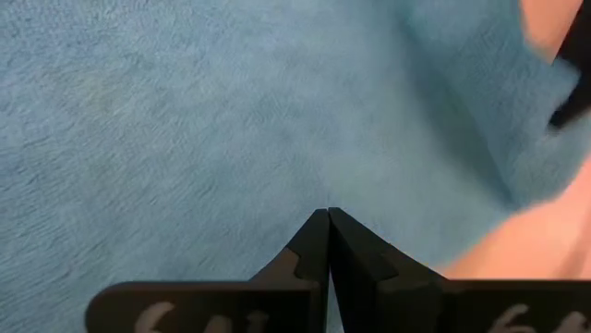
How far is the spot at <333, 302> from where the picture was taken? Give it in m. Answer in JSON.
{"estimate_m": 0.107}
Give an estimate of the distance between the spot at <135, 27> and the spot at <51, 52>. Give it in m. Answer in JSON.
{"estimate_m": 0.030}
Give the depth of the spot at <183, 121> relative to the camera. Give it in m. Answer in JSON.
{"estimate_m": 0.113}
Please report how much more distance separates the camera from the spot at <555, 272> than from the spot at <51, 52>. Give it in m. Answer in JSON.
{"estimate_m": 0.033}
